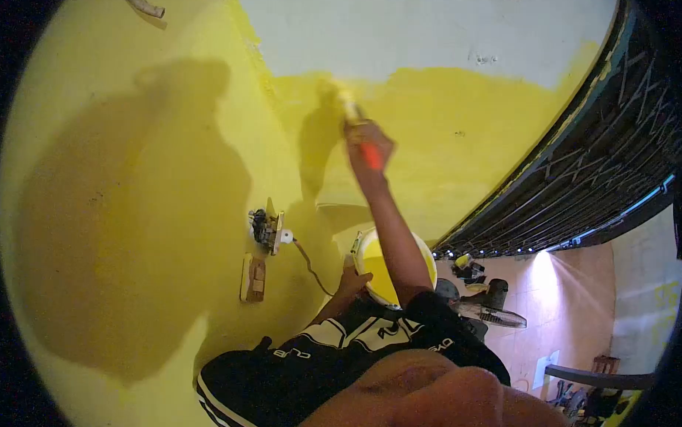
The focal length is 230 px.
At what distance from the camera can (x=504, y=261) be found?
167.4cm

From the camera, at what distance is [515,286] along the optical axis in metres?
1.600

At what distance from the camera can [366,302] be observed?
562 mm

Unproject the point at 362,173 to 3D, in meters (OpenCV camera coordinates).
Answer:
(0.036, -0.066, 0.367)

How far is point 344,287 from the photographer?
565 millimetres

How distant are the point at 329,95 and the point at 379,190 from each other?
191 millimetres

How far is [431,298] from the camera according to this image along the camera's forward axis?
386 mm

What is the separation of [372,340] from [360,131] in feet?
1.124

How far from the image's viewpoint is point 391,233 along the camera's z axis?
15.46 inches

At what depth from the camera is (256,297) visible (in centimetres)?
35.5

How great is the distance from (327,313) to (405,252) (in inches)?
9.79

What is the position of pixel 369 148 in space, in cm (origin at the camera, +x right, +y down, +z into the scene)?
(4.4, -10.0, 33.8)

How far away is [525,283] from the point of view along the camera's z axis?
158.0 cm

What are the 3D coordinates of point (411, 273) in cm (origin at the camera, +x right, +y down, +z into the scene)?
(12.8, 11.0, 39.1)

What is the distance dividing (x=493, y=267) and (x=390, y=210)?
1881mm

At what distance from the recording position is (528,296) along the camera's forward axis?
152.0 cm
